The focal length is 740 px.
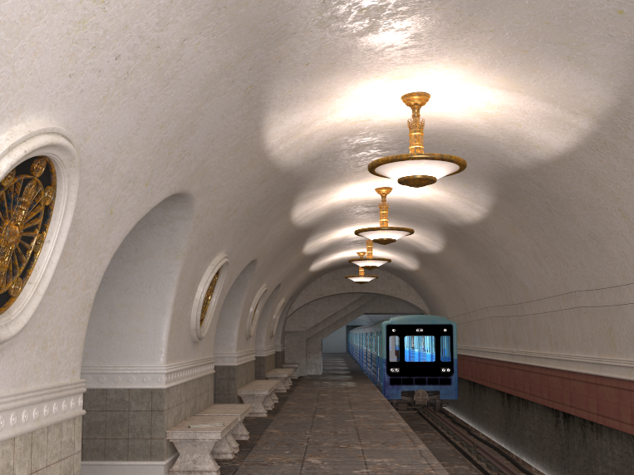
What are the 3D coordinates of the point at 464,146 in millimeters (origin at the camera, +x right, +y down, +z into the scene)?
(1856, -1146, 9358)

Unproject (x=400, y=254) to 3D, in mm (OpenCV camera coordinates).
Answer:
(2386, 488, 20968)

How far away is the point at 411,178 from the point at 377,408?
9.14m

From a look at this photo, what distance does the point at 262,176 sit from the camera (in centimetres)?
860

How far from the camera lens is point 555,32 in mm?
5814

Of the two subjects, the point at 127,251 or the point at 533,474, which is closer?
the point at 127,251

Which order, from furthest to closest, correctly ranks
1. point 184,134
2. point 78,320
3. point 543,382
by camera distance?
point 543,382
point 184,134
point 78,320

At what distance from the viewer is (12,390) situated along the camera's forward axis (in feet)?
13.8

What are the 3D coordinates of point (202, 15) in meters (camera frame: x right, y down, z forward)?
(-0.68, -1.31, 4.39)

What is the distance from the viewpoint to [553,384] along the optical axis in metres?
12.4

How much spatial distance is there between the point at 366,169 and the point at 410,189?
177 centimetres

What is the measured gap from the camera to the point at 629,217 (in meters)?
8.04

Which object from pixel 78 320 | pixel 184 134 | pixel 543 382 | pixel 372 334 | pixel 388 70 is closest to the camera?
pixel 78 320

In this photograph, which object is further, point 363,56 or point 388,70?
point 388,70

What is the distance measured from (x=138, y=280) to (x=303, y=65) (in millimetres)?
3247

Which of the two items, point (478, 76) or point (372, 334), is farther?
point (372, 334)

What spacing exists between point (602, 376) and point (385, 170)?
4.99 metres

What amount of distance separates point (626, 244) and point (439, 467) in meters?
3.36

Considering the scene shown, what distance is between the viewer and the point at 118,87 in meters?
4.27

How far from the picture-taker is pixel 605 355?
10.1 m

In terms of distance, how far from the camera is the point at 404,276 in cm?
2552

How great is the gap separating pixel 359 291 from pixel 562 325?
15051 mm

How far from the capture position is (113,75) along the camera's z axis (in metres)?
4.12
